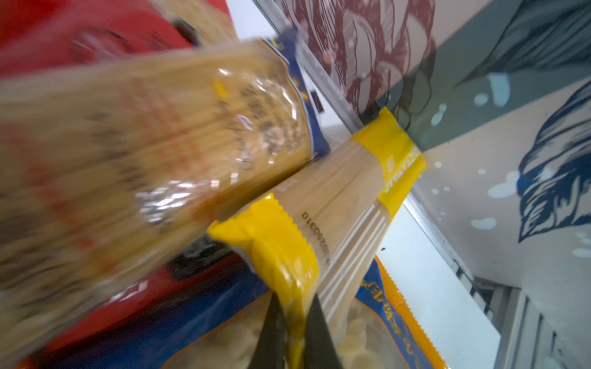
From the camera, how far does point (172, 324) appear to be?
103 millimetres

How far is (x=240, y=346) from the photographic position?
10.4 centimetres

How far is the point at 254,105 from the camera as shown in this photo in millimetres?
101

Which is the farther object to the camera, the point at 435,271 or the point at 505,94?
the point at 435,271

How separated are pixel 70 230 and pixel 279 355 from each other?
0.247 ft

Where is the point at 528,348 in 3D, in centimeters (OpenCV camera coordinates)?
(28.5, 19.1, 25.2)

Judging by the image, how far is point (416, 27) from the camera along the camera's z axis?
20.1cm

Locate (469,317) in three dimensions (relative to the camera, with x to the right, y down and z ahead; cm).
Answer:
(19.6, 14.3, 23.1)

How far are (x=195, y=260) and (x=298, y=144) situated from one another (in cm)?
8.2

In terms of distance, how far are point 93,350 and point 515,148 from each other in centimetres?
33.8

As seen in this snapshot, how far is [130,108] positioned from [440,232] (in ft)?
1.253

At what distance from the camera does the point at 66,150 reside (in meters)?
0.067

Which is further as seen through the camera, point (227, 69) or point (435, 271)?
point (435, 271)

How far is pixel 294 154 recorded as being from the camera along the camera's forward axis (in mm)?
115

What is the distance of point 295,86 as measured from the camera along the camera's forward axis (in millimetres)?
112

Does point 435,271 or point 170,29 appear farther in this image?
point 435,271

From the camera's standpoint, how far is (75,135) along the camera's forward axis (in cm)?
6.9
